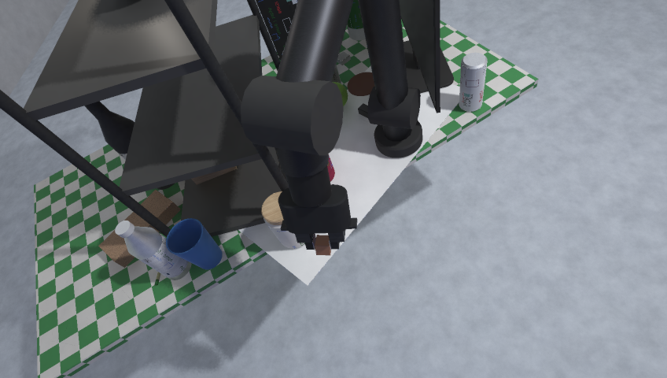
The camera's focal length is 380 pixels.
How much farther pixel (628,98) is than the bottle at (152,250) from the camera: 812 mm.
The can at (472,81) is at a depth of 827 mm.
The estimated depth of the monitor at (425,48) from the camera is 789 mm.
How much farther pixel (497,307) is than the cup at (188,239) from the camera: 408 mm.
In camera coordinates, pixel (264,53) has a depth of 2339 mm.
